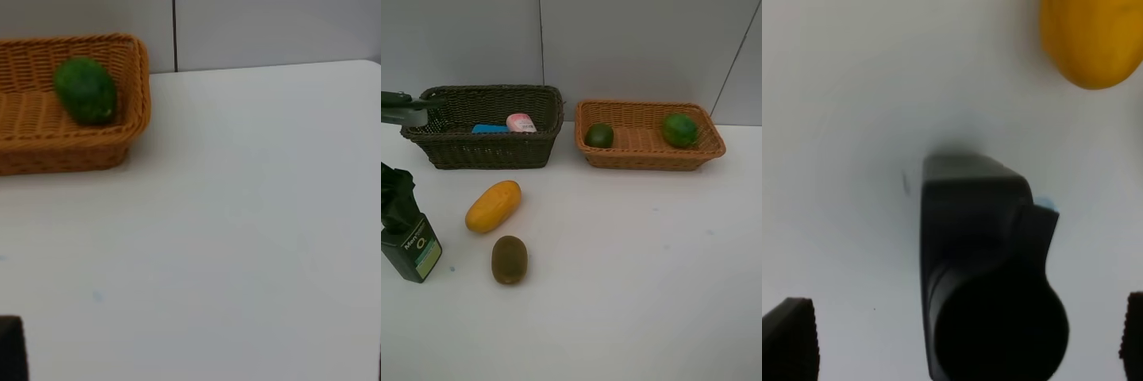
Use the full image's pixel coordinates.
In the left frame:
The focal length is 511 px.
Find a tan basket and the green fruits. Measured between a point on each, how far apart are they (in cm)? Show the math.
Tan basket: pixel (27, 156), depth ≈ 51.4 cm
Green fruits: pixel (87, 89), depth ≈ 55.9 cm
Difference in the image plane ≈ 9.3 cm
Depth difference = 55.9 - 51.4 = 4.5 cm
Straight-line distance = sqrt(difference in the image plane^2 + depth difference^2) = sqrt(9.3^2 + 4.5^2) = 10.3 cm
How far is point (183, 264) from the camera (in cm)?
45.9
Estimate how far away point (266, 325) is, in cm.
41.5
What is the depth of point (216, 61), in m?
0.681
